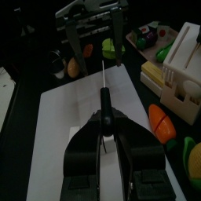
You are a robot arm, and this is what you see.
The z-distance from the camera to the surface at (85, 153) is 7 cm.
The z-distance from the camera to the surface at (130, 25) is 50 cm.
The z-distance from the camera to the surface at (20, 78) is 46 cm.
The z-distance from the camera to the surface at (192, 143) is 19 cm.
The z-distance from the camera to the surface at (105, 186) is 22 cm.
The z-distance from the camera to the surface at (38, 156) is 28 cm.
